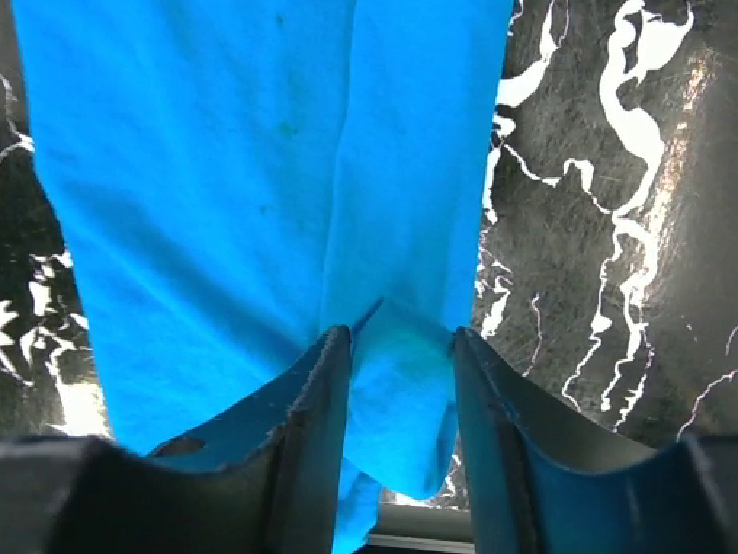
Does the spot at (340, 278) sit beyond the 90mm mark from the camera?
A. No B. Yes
B. Yes
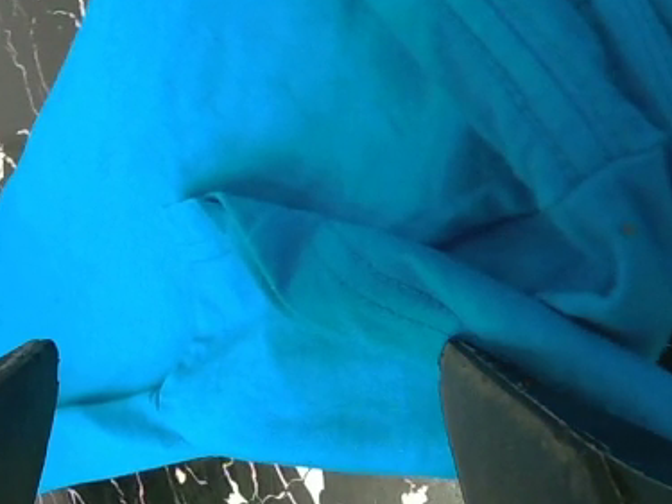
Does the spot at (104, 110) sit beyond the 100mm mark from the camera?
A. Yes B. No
A. Yes
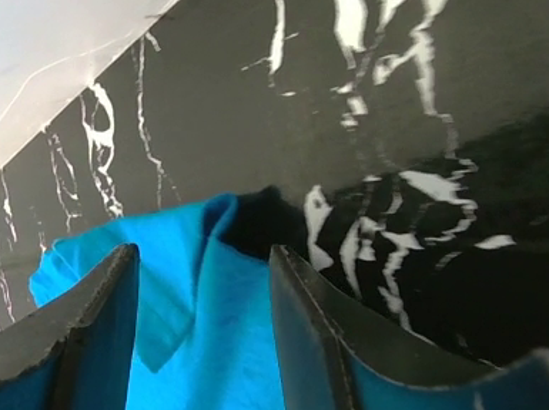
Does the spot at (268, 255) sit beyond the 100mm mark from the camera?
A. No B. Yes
B. Yes
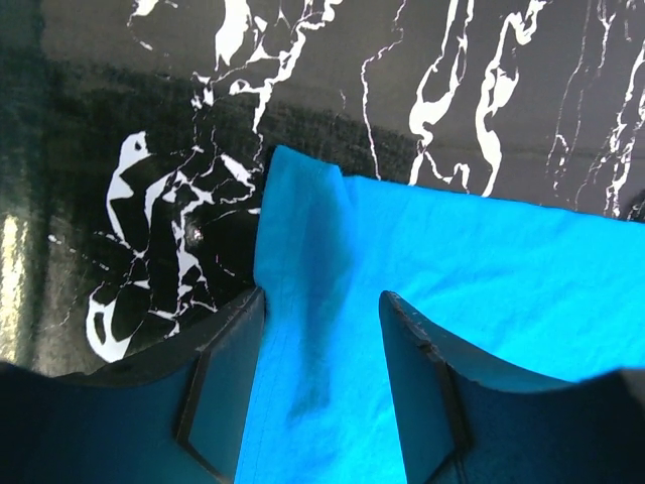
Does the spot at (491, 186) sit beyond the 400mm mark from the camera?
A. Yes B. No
B. No
